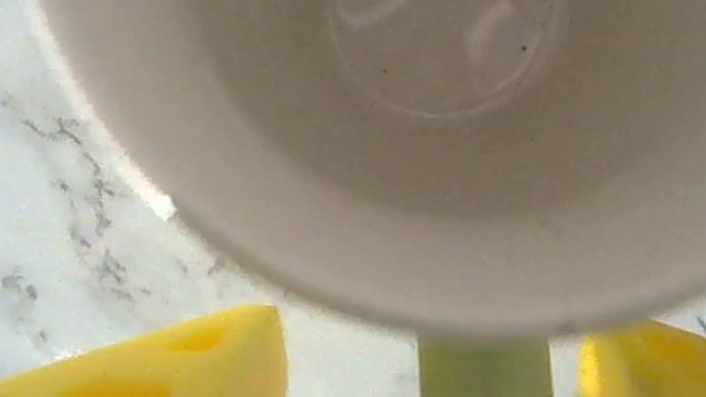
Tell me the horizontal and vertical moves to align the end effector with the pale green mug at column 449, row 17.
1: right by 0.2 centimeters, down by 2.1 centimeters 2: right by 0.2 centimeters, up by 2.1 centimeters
2: right by 0.2 centimeters, up by 2.1 centimeters
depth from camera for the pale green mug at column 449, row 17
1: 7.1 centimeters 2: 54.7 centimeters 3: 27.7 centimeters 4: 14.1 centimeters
4: 14.1 centimeters
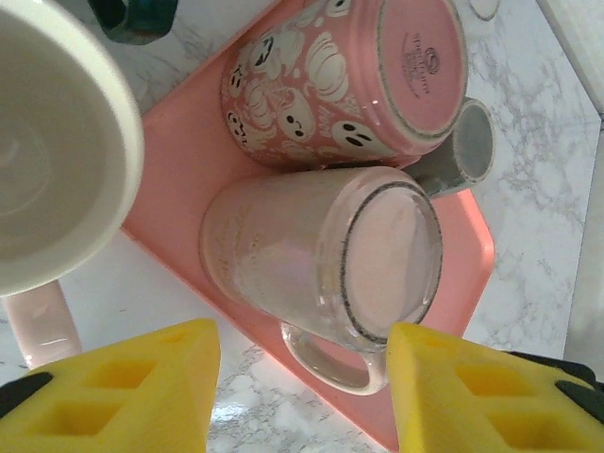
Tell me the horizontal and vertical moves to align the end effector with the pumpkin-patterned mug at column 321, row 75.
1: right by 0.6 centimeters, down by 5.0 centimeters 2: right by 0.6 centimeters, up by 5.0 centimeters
2: right by 0.6 centimeters, up by 5.0 centimeters
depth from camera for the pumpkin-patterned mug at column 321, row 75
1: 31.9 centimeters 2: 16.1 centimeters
2: 16.1 centimeters
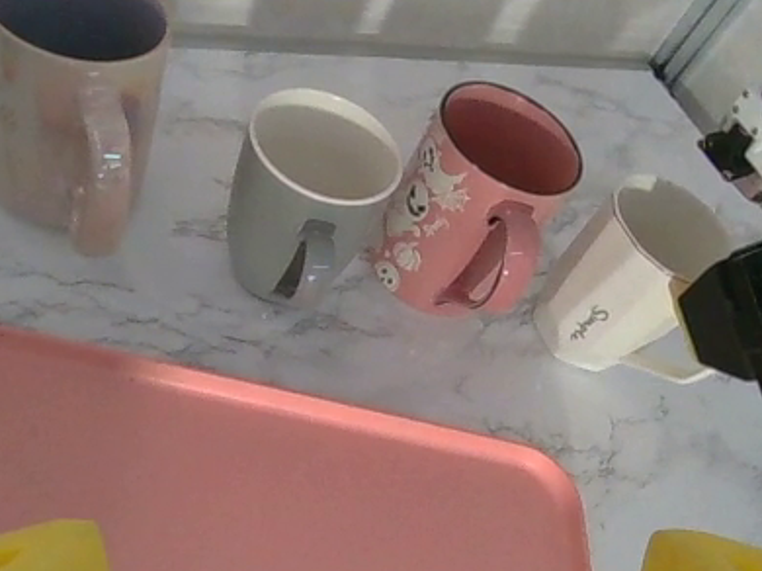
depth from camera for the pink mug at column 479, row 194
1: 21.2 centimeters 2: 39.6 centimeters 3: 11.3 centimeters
2: 39.6 centimeters
